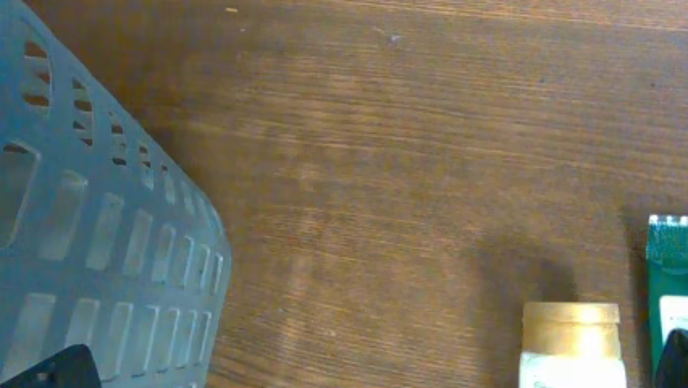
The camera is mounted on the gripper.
Query: In this picture, how far from the camera is the surface at 645,254?
Result: about 0.298 m
Query: Guess how far the surface at 351,295 is from the lens.
Result: about 0.324 m
Query: Tell me how far into the scene the surface at 632,314 sits, measured from the camera.
Result: about 0.291 m
Query: Give the depth of the surface at 247,170 relative to the camera.
Result: about 0.361 m
Query: What's the range from the camera to the surface at 18,71?
Result: about 0.143 m
